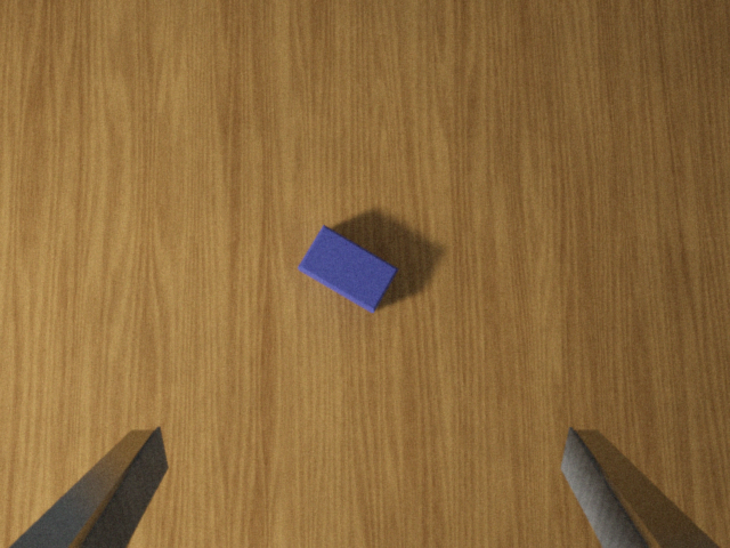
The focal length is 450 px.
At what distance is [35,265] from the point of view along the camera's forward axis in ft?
0.74

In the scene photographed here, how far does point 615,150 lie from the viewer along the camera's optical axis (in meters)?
0.26

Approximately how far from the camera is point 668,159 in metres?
0.26

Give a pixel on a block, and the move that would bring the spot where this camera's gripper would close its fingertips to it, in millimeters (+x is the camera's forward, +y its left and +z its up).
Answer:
(348, 268), offset (115, 8, 45)

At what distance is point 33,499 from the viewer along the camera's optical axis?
8.50 inches

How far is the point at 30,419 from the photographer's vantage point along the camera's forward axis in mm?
219

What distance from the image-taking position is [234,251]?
0.774 ft

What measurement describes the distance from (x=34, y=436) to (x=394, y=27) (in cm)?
28.7

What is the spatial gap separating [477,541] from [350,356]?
4.59 inches

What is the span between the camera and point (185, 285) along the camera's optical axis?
232mm

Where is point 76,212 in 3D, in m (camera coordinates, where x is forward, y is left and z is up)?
(0.231, 0.149, 0.032)

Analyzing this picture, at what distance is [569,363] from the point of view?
0.25 m

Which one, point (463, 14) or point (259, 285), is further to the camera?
point (463, 14)

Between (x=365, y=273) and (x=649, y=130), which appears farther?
(x=649, y=130)

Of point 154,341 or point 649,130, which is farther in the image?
point 649,130

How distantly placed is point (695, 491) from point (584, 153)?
0.20 m

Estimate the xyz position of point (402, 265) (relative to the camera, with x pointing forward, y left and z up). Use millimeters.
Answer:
(243, -20, 5)

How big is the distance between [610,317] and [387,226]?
136 millimetres
